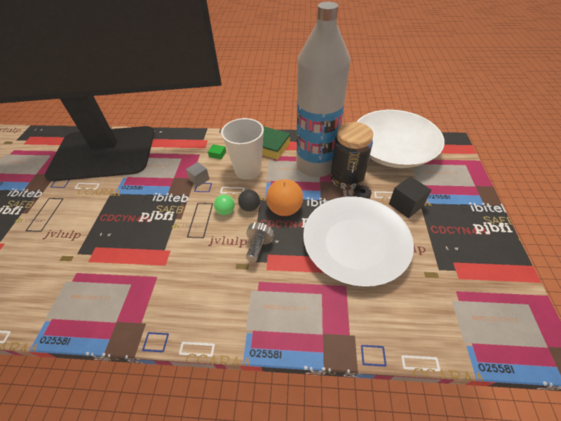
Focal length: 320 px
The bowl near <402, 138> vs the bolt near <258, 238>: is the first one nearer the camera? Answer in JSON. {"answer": false}
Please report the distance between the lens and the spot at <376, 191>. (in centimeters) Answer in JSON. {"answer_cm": 65.1}
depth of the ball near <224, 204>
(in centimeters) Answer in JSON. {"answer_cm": 59.3}
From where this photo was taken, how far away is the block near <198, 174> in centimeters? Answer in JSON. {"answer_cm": 65.4}
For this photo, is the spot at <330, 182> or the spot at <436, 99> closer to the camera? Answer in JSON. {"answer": "spot at <330, 182>"}
